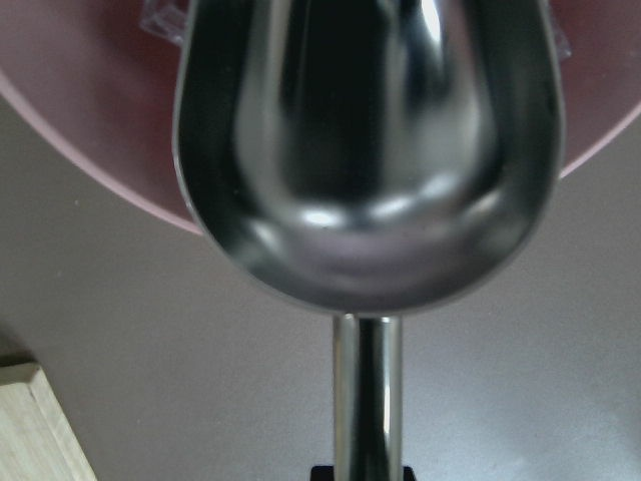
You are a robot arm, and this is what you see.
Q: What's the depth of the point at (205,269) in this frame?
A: Roughly 23.6 cm.
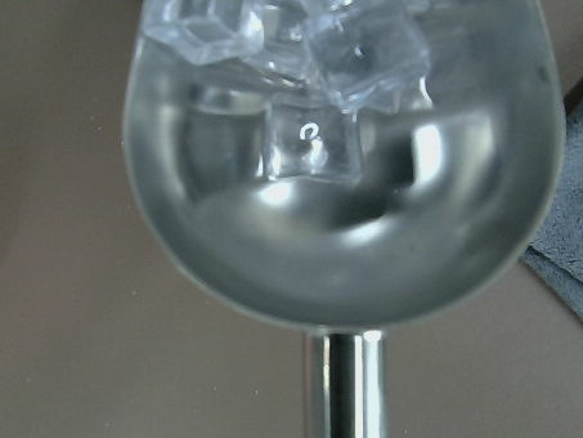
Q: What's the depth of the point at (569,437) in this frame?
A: Roughly 32.9 cm.
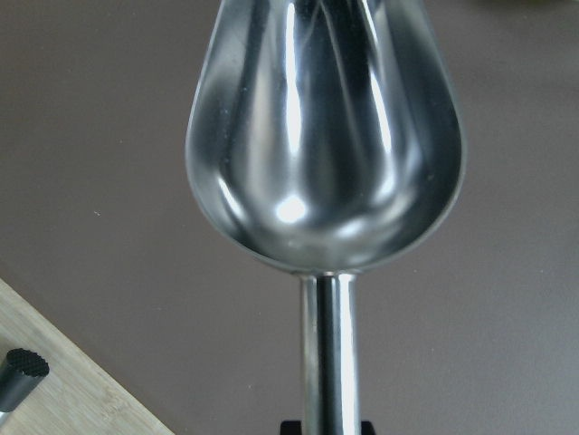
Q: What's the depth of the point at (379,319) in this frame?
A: Roughly 32.8 cm.
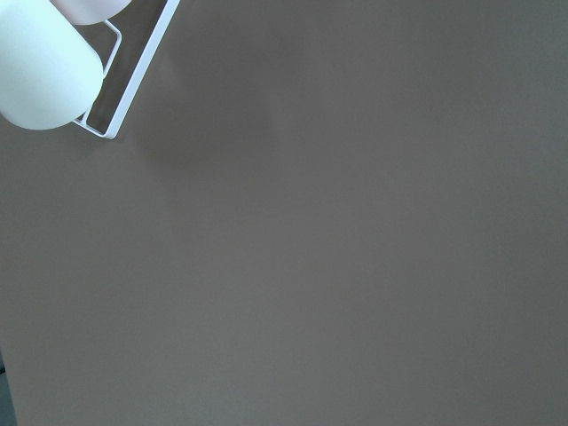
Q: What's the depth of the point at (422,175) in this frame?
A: Roughly 32.3 cm.
